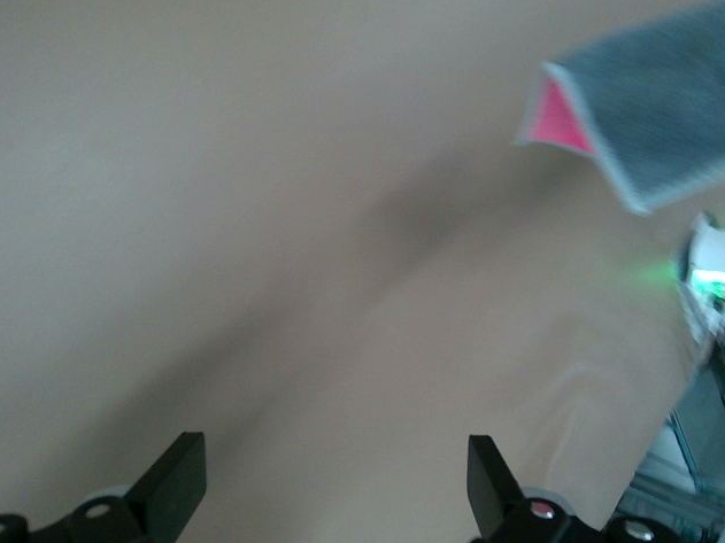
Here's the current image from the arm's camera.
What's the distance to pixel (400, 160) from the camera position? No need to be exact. 54 centimetres.
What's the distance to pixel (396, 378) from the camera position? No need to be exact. 55 centimetres.
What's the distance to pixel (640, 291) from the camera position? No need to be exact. 82 centimetres.
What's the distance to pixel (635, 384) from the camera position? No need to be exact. 82 centimetres.
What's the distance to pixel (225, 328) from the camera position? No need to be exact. 44 centimetres.
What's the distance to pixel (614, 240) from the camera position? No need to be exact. 77 centimetres.
